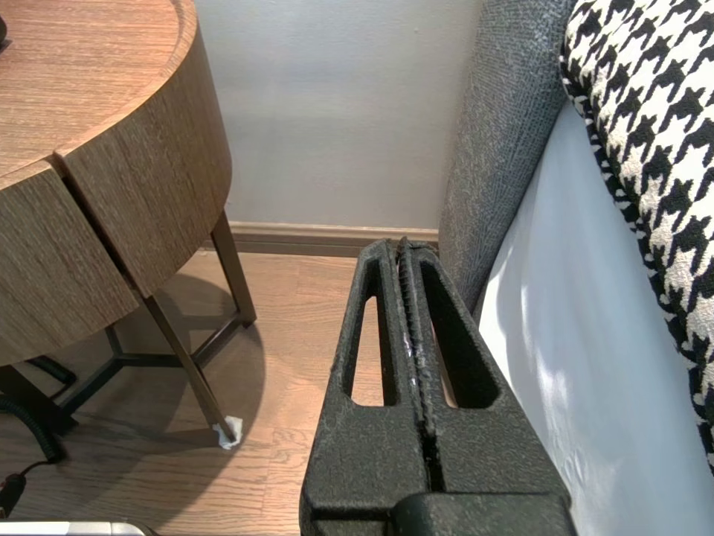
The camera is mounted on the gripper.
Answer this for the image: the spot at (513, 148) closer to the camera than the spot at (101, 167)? nope
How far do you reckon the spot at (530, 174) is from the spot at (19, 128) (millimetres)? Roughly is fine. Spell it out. three hundred fifty-eight millimetres
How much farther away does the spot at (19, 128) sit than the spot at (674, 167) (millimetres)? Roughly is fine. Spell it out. eighty-two millimetres
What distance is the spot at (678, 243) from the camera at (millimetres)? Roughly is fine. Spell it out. one hundred ninety-five millimetres
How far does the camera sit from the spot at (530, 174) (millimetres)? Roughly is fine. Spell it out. three hundred eighty-four millimetres
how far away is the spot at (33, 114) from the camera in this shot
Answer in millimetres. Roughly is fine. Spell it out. two hundred ninety-one millimetres
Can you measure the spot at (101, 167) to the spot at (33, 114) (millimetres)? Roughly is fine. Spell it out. sixty-three millimetres
